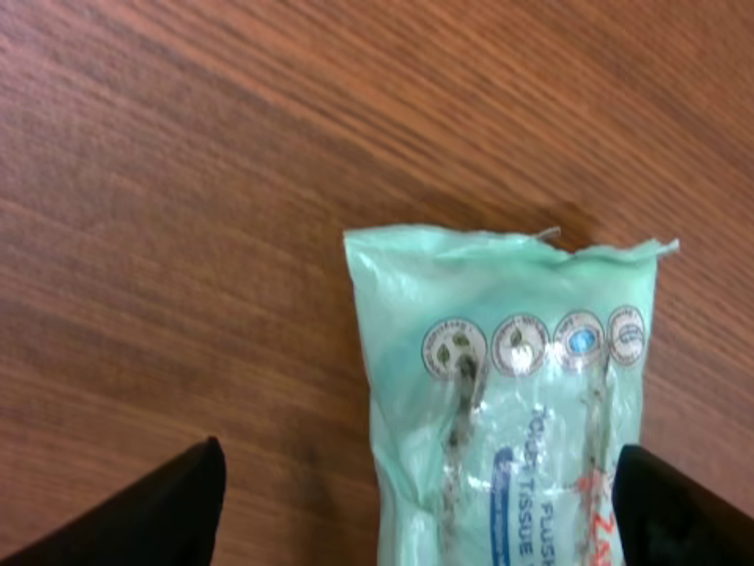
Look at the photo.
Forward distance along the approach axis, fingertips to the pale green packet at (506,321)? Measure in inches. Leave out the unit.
0.8

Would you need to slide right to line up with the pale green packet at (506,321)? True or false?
true

